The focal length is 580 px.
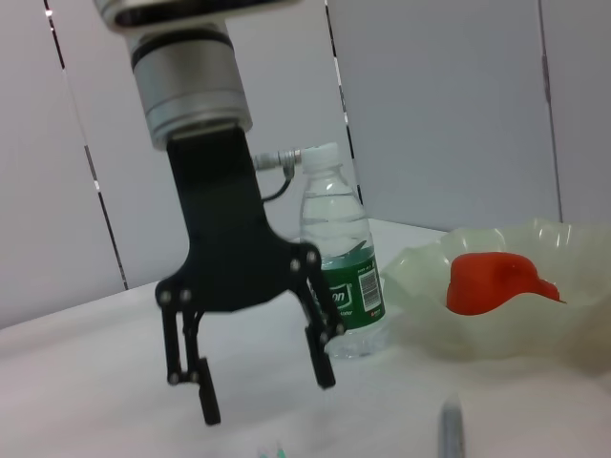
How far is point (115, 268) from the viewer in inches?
33.70

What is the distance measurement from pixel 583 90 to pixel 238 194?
0.42 meters

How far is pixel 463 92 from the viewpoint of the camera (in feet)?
2.35

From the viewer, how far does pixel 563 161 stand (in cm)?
61.5

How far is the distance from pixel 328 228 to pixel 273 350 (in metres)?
0.14

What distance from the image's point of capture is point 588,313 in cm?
38.6

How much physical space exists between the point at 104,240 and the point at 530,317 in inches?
24.98

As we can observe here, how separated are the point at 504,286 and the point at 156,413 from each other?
0.954 ft

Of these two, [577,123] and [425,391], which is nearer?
[425,391]

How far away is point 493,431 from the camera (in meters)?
0.35

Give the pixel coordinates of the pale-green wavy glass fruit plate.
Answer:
(535, 329)

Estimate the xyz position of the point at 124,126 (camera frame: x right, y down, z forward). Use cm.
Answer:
(-26.9, -15.0, 83.4)

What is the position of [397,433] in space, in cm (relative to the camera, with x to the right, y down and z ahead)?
(5.4, 12.9, 36.9)

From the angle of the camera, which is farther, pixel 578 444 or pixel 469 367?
pixel 469 367

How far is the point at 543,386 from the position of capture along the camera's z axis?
391mm

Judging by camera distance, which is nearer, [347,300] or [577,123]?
[347,300]

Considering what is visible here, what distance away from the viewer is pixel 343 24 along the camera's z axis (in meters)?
0.90

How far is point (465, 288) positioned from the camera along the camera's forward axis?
1.523 feet
